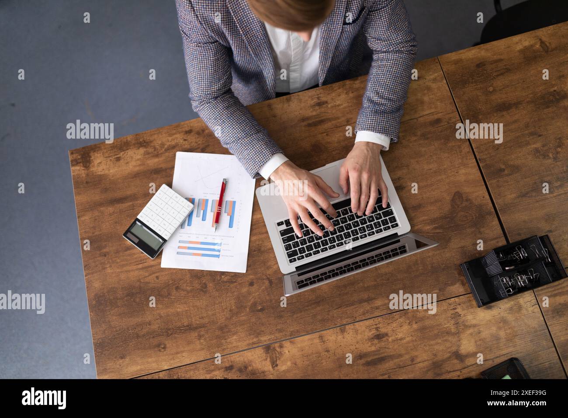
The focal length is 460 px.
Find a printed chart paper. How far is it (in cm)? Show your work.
Location: (202, 218)
Endpoints: (208, 269), (215, 155)
Size in the image = √((215 − 208)² + (269 − 155)²) = 114 px
Physical size ≈ 28.8 cm
Depth = focal length × physical size / size in the image = 460 × 28.8 / 114 = 116.2 cm
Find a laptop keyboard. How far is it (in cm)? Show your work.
Location: (340, 233)
Endpoints: (283, 244), (394, 215)
Size in the image = √((394 − 283)² + (244 − 215)²) = 115 px
Physical size ≈ 27.7 cm
Depth = focal length × physical size / size in the image = 460 × 27.7 / 115 = 110.8 cm
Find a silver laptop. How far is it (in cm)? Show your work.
Location: (341, 241)
Endpoints: (271, 241), (437, 243)
Size in the image = √((437 − 271)² + (243 − 241)²) = 166 px
Physical size ≈ 39.7 cm
Depth = focal length × physical size / size in the image = 460 × 39.7 / 166 = 110.0 cm
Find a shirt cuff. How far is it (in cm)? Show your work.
Location: (373, 138)
Endpoints: (357, 134), (389, 143)
Size in the image = √((389 − 357)² + (143 − 134)²) = 33 px
Physical size ≈ 8.3 cm
Depth = focal length × physical size / size in the image = 460 × 8.3 / 33 = 115.7 cm
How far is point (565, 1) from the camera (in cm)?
143.0
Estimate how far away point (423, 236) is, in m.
1.108
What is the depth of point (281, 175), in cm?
111.3
